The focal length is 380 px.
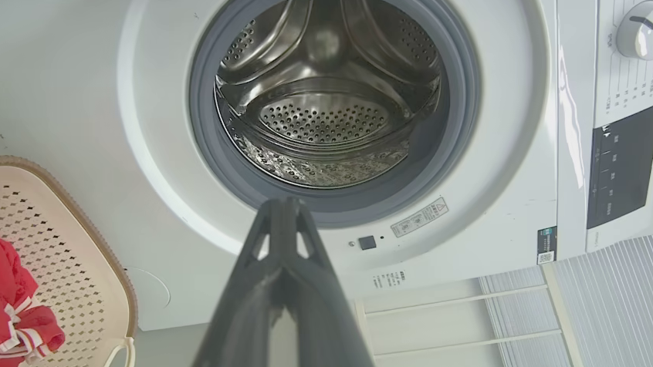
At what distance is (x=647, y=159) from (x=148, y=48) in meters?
0.63

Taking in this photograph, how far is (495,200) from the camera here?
0.51 metres

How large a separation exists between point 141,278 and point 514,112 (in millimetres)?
597

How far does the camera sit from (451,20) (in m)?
0.41

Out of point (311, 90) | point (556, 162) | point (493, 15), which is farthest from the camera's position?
point (311, 90)

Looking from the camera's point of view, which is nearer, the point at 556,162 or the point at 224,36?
the point at 224,36

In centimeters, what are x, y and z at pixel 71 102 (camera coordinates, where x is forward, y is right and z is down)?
(43.5, -31.5, -10.0)

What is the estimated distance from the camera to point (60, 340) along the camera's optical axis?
415mm

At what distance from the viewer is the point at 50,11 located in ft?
1.24

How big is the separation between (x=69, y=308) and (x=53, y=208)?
0.550 ft

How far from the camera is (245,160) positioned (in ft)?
1.75

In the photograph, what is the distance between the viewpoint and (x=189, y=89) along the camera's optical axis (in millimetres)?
451

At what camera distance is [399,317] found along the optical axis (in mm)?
2086

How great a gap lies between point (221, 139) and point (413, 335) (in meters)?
1.88

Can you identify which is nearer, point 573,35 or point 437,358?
point 573,35

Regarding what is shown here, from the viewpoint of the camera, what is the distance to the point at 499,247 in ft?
1.82

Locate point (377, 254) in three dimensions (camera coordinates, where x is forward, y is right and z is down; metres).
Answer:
(0.584, 0.075, 0.109)

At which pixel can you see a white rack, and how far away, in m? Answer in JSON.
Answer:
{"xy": [465, 345], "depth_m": 2.046}
